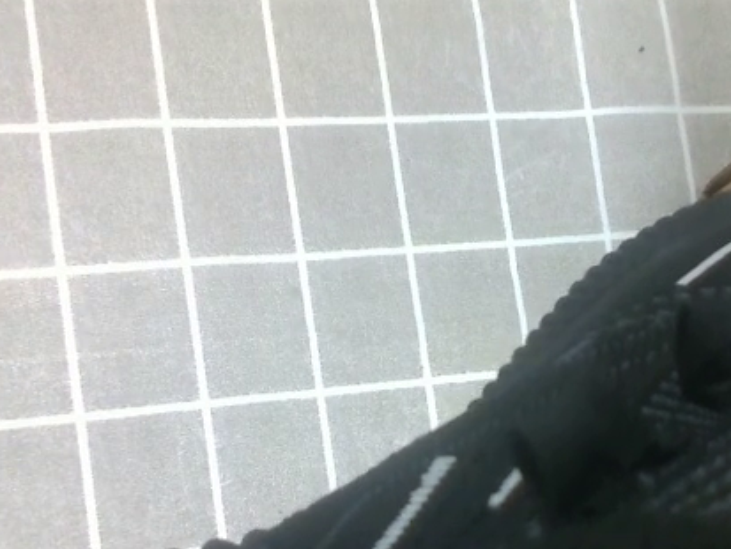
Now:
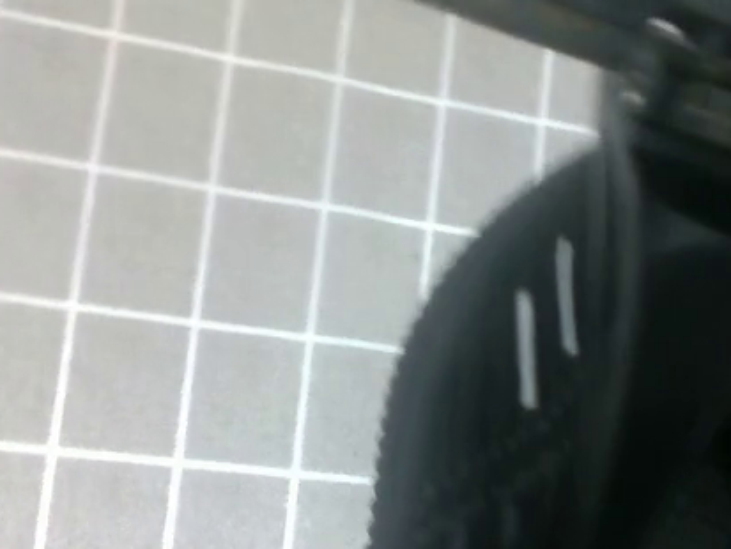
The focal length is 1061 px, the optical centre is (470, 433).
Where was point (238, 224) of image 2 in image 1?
[102, 301]
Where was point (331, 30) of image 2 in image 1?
[154, 72]
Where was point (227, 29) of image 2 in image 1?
[41, 94]
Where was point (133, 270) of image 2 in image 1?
[2, 376]
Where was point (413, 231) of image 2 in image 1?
[288, 267]
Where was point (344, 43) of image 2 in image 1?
[170, 82]
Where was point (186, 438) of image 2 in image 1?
[101, 538]
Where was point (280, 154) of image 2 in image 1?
[130, 218]
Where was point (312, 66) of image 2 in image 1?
[142, 115]
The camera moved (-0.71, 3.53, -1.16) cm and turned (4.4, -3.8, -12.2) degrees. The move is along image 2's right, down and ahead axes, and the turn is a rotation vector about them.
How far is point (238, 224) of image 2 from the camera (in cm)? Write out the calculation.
In image 1: (102, 301)
Lens distortion: small
With the camera's turn undone = (102, 301) rotated by (-4.4, 3.8, 12.2) degrees = (208, 319)
Parallax in y = 319 − 224 = 95 px
Pixels from centre = 319 − 433 = -114 px
Depth = (focal length × move down − pixels from centre × move ahead) ÷ parallax = (1061 × 3.53 − (-114) × (-1.16)) ÷ 95 = (3745.33 − 132.24) ÷ 95 = 3613.09 ÷ 95 = 38.0 cm
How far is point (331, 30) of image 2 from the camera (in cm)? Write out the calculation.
In image 1: (154, 72)
Lens distortion: small
With the camera's turn undone = (154, 72) rotated by (-4.4, 3.8, 12.2) degrees = (307, 116)
Parallax in y = 116 − 30 = 86 px
Pixels from centre = 116 − 433 = -317 px
Depth = (focal length × move down − pixels from centre × move ahead) ÷ parallax = (1061 × 3.53 − (-317) × (-1.16)) ÷ 86 = (3745.33 − 367.72) ÷ 86 = 3377.61 ÷ 86 = 39.3 cm
